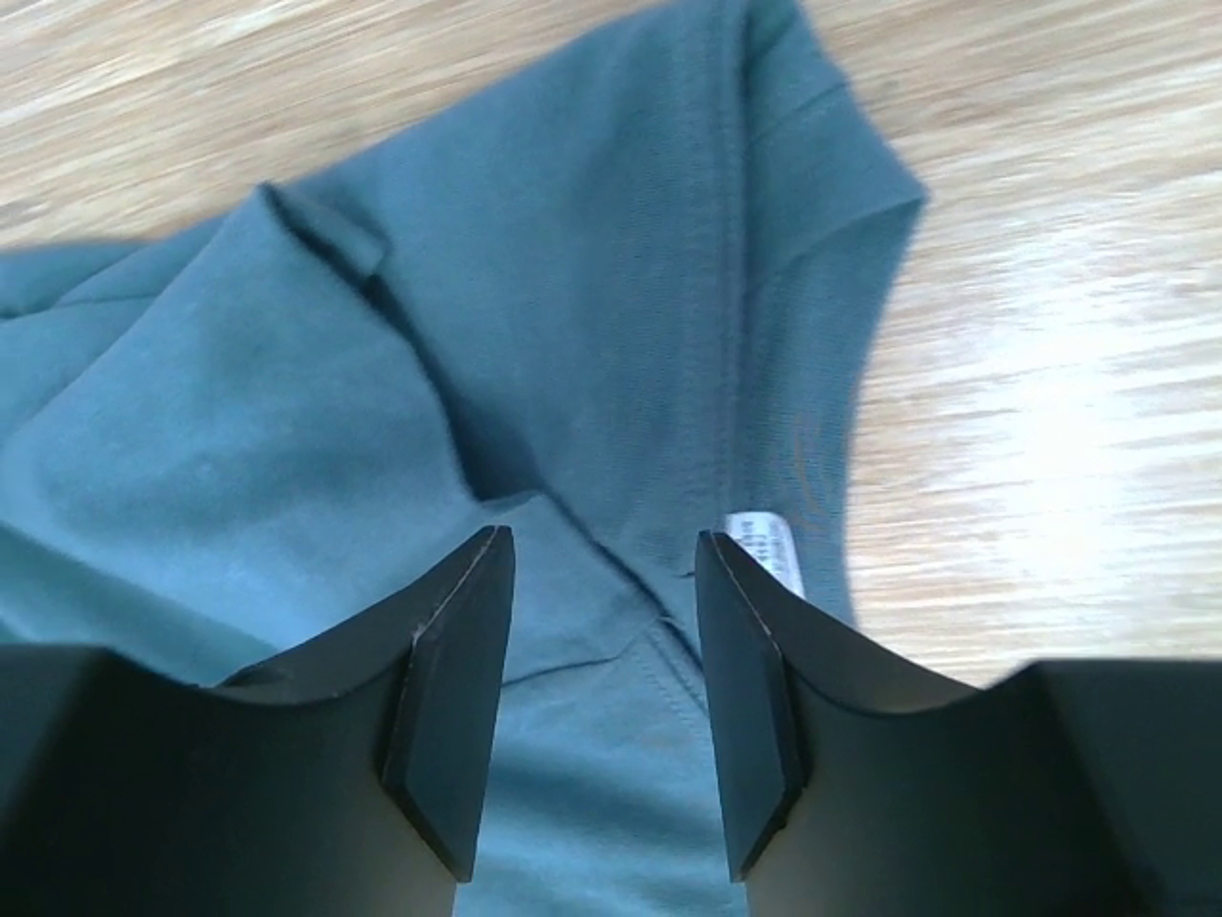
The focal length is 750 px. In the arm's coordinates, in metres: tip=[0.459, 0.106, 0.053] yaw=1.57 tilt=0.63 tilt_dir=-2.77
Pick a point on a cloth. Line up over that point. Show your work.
Cloth: pixel (569, 316)
Where the gripper would land: (628, 508)
Offset right in the image ≈ -0.015 m
Offset up in the image ≈ 0.043 m
Image right, in the arm's axes = (cos(yaw), sin(yaw)) = (cos(1.57), sin(1.57)) = (0.001, 1.000)
Image up, in the arm's axes = (-sin(yaw), cos(yaw)) = (-1.000, 0.001)
Move = offset right × image right + offset up × image up = -0.015 × (0.001, 1.000) + 0.043 × (-1.000, 0.001) = (-0.043, -0.015) m
Target = tip + move = (0.459, 0.106) + (-0.043, -0.015) = (0.416, 0.091) m
Distance to move = √((-0.043)² + (-0.015)²) = 0.046 m
Lined up before the move (within 0.02 m)? 0.046 ≥ 0.02, so no
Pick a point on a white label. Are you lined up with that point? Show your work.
White label: pixel (760, 533)
Where the gripper would land: (628, 508)
Offset right in the image ≈ 0.030 m
Offset up in the image ≈ -0.005 m
Image right, in the arm's axes = (cos(yaw), sin(yaw)) = (cos(1.57), sin(1.57)) = (0.001, 1.000)
Image up, in the arm's axes = (-sin(yaw), cos(yaw)) = (-1.000, 0.001)
Move = offset right × image right + offset up × image up = 0.030 × (0.001, 1.000) + (-0.005) × (-1.000, 0.001) = (0.005, 0.030) m
Target = tip + move = (0.459, 0.106) + (0.005, 0.030) = (0.464, 0.136) m
Distance to move = √(0.005² + 0.030²) = 0.030 m
Lined up (within 0.02 m)? 0.030 ≥ 0.02, so no
